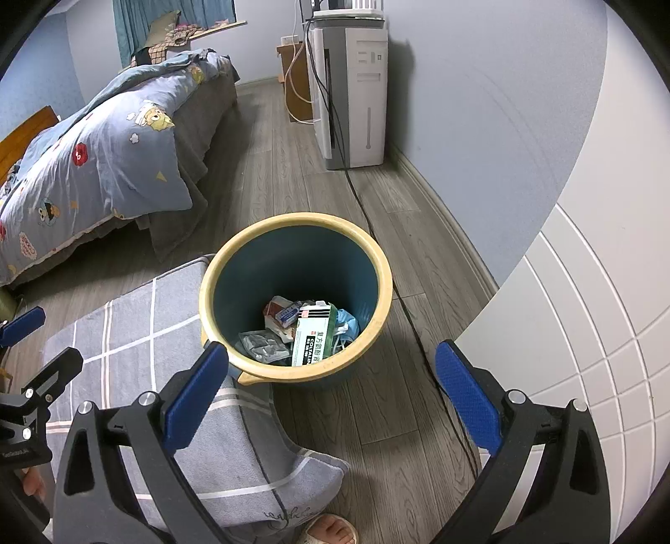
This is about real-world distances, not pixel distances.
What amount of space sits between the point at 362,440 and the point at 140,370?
1.354 feet

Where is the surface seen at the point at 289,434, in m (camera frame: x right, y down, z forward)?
(-0.083, 0.318, 0.435)

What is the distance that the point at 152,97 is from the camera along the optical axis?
1.594ft

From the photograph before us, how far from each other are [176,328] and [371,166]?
2.994 feet

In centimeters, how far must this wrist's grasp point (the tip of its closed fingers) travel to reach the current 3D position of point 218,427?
23.1

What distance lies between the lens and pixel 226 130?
1369 millimetres

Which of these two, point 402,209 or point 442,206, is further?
point 402,209

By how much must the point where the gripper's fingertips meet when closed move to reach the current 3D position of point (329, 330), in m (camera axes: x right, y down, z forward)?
(-0.005, 0.055, 0.290)

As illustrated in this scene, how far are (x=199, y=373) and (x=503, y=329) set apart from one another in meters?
0.394

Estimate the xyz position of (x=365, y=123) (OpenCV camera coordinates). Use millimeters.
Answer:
(121, -549, 813)

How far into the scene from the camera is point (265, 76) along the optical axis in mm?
2272

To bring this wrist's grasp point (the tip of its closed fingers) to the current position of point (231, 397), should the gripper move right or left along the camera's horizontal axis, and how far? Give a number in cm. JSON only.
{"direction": "left", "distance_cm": 12.3}

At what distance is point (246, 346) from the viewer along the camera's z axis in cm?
38.0

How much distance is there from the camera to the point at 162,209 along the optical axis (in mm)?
605

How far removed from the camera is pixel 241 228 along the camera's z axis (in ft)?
2.588

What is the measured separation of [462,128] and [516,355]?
1.706 ft

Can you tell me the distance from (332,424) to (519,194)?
0.581 meters

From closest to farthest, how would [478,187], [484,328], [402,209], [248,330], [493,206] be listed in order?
[484,328] < [248,330] < [493,206] < [478,187] < [402,209]

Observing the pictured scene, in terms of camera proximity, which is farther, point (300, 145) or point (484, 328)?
point (300, 145)

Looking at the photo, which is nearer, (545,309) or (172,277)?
(545,309)

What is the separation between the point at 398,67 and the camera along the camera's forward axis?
663 mm

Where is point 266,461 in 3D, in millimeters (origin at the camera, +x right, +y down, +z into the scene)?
(-77, 221, 238)

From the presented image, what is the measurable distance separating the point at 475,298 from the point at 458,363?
59.8 centimetres

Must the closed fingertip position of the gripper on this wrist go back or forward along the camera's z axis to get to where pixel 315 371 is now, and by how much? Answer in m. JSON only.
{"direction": "forward", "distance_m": 0.127}

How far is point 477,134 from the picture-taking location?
0.450 m

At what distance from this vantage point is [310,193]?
874mm

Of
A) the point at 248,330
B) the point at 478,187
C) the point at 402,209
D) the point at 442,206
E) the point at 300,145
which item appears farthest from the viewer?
the point at 300,145
